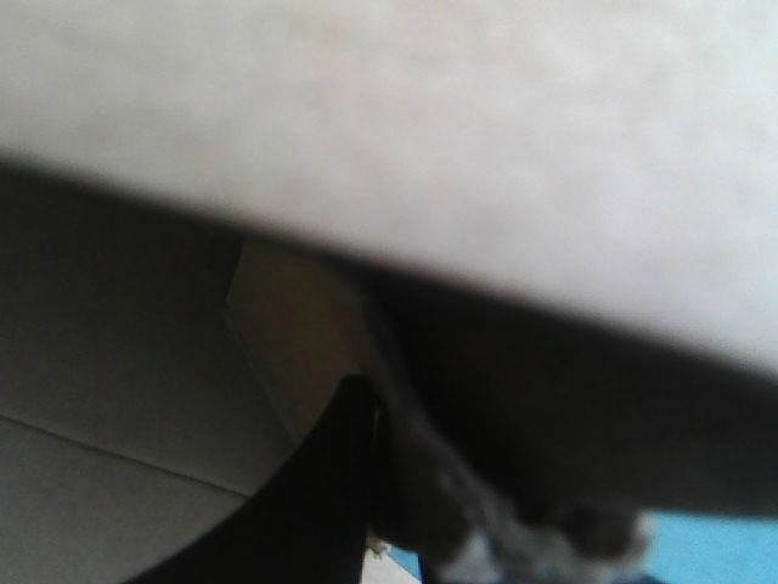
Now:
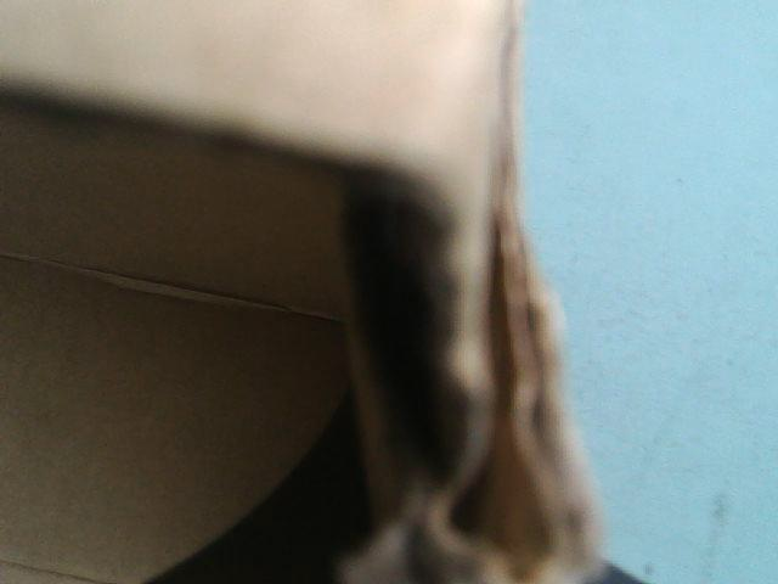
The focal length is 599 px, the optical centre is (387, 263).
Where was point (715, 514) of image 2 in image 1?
out of view
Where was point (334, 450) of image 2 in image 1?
on the gripper
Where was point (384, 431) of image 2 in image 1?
on the gripper
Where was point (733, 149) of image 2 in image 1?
out of view
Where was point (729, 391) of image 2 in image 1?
out of view
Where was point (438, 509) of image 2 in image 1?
on the gripper
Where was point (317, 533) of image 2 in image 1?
on the gripper
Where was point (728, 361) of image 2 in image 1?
out of view
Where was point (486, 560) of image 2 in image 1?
on the gripper
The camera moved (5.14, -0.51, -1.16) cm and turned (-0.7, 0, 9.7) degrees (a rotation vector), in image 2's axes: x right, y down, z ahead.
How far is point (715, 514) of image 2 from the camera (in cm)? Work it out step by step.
In image 1: out of view, so can't triangulate
Estimated depth: about 22.8 cm
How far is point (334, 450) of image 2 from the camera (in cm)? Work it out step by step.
In image 1: it moves with the camera, so can't triangulate
Estimated depth: about 9.0 cm
